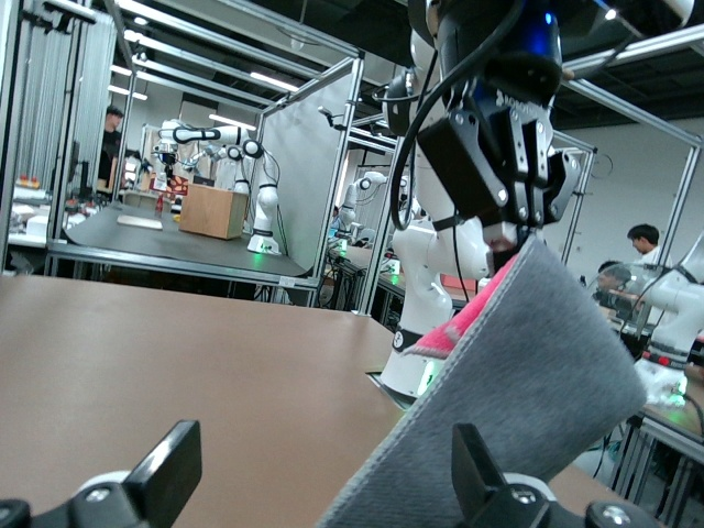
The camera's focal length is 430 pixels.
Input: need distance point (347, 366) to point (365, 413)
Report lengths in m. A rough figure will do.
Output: around 0.24 m
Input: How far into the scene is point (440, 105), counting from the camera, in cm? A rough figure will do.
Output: around 30 cm
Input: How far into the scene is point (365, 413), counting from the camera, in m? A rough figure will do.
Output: around 0.84 m
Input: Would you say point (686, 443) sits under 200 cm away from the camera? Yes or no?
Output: yes
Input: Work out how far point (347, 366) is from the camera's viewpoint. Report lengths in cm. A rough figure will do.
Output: around 107 cm
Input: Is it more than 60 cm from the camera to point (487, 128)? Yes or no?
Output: no
